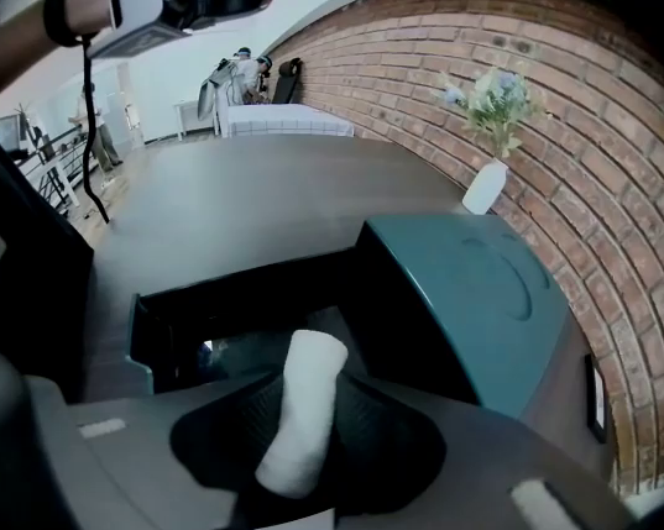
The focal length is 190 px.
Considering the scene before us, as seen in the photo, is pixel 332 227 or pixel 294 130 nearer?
pixel 332 227

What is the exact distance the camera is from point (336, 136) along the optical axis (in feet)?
1.799

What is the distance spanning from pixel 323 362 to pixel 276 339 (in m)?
0.105

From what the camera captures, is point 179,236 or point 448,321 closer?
point 448,321

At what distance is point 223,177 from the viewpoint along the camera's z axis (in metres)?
0.275

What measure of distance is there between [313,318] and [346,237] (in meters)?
0.102

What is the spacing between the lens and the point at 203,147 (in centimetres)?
36.7

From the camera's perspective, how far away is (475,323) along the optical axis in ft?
0.287

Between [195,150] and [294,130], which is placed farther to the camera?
[294,130]

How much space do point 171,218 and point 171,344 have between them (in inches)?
7.31

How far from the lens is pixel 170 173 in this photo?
0.271 meters

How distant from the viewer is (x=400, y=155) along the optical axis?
534 mm

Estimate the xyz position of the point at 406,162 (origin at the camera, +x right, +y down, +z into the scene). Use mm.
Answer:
(215, -294, 493)

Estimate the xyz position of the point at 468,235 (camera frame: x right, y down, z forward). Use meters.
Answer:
(0.118, -0.027, 0.145)

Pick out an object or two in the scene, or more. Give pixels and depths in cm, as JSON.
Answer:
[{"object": "open box", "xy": [158, 319], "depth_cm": 9.0}, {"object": "white roll", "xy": [306, 412], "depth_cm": 8.0}]

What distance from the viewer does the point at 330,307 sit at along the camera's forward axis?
207 millimetres

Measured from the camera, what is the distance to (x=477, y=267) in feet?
0.391

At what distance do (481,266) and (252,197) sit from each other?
274mm
